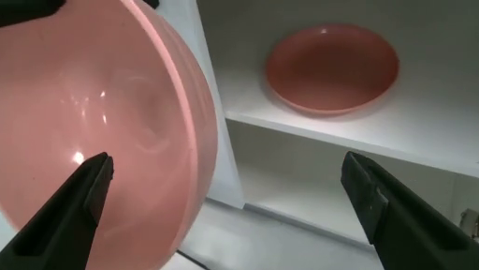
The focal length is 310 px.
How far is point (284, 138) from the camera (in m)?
0.711
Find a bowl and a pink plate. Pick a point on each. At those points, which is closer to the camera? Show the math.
Bowl: pixel (87, 131), depth ≈ 17.1 cm
Pink plate: pixel (332, 68), depth ≈ 42.2 cm
Compare the depths: 17.1 < 42.2
Answer: bowl
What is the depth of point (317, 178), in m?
0.650
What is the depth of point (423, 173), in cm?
59.6
